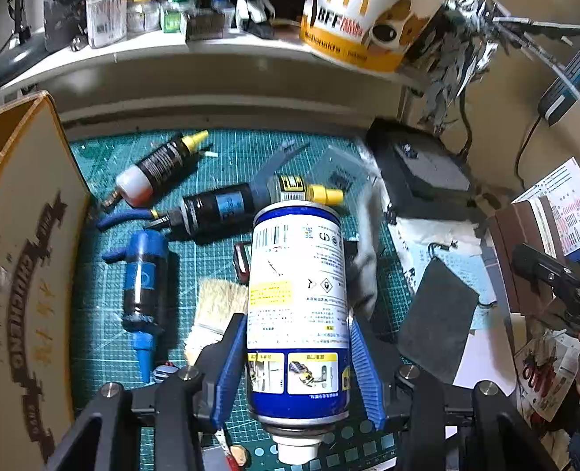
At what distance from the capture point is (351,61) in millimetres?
249

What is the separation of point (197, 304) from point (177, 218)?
8.4 centimetres

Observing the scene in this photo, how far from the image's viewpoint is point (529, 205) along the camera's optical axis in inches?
6.03

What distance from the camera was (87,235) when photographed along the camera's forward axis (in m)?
0.24

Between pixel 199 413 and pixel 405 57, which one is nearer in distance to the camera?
pixel 199 413

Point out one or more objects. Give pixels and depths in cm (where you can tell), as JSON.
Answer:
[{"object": "blue bottle", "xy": [142, 287], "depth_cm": 19.8}, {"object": "black bottle", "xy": [213, 210], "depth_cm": 25.2}, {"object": "cardboard box", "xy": [5, 274]}, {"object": "yellow-tipped bottle", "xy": [160, 168], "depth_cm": 26.8}, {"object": "green cutting mat", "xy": [94, 265], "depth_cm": 23.1}, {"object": "paint brush", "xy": [213, 304], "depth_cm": 22.7}]

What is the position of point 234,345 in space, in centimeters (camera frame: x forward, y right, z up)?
(9.1, -2.0, -3.9)

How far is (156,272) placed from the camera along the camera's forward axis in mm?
212

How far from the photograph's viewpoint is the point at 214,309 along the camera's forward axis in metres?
0.22

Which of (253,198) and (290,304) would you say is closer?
(290,304)

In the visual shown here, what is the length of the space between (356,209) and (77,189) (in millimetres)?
338

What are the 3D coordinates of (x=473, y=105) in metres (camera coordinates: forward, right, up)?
(0.520, 0.462, 0.341)

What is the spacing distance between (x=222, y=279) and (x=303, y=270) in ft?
0.51

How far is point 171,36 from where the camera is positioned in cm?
23.1

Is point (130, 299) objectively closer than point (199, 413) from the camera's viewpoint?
No

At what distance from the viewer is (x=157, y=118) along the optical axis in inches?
14.01

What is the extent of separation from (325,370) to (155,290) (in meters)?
0.17

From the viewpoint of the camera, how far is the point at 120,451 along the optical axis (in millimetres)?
43
